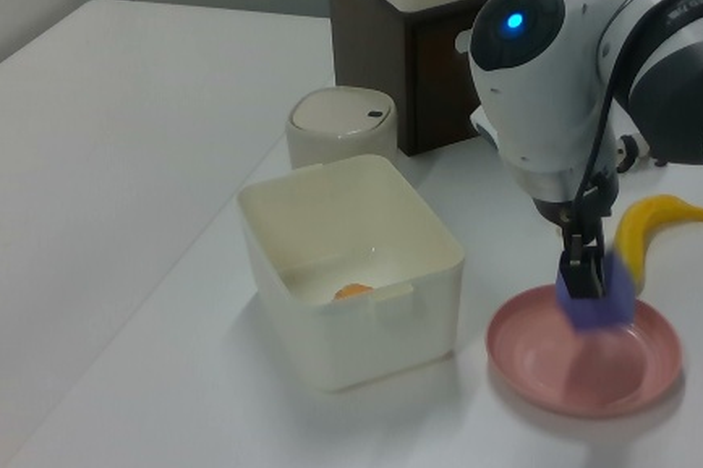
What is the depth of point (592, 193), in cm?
80.5
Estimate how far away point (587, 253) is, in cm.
88.8
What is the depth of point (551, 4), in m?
0.66
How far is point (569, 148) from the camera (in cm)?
74.1
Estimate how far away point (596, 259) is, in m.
0.89
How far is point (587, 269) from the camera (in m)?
0.84
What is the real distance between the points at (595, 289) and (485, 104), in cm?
23.8
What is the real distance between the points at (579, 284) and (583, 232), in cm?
4.9
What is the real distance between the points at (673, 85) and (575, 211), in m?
0.19
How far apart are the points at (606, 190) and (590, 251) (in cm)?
8.9
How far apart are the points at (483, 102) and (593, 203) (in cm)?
15.7
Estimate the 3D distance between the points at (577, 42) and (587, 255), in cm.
26.6
